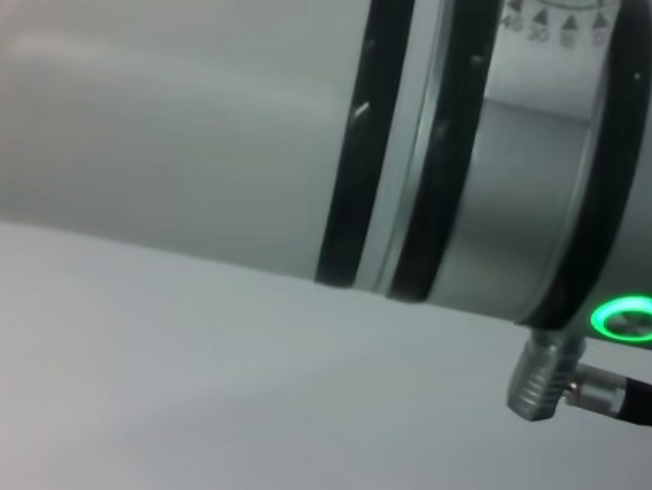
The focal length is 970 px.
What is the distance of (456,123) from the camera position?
131 millimetres

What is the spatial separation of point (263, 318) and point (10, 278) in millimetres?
124

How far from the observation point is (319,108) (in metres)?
0.130

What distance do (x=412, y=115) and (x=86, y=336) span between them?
32.1cm

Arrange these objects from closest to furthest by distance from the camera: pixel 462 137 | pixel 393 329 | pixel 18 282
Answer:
pixel 462 137
pixel 393 329
pixel 18 282

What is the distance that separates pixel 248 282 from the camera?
43.3 centimetres

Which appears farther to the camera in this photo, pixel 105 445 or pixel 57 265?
pixel 57 265

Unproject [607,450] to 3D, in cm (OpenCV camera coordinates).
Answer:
(10.2, 7.4, 34.7)

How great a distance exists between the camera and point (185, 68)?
0.421ft

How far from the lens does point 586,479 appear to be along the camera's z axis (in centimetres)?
34.1

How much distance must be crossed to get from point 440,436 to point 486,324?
0.057 metres

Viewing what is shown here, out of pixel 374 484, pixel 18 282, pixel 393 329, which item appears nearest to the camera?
pixel 374 484

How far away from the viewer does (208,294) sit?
43.3 centimetres

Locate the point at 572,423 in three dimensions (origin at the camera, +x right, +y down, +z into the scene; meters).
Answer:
(0.092, 0.066, 0.358)

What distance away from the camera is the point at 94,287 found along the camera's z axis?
0.446 meters

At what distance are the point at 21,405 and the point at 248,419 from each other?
0.095m

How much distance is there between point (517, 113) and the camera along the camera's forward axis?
5.13 inches

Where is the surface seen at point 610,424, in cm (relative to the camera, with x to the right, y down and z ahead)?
(10.5, 6.6, 35.5)

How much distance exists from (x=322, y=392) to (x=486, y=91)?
26.9 cm

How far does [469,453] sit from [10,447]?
179mm

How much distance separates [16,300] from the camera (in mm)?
447

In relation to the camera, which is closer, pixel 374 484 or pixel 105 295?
pixel 374 484

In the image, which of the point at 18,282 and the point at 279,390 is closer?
the point at 279,390
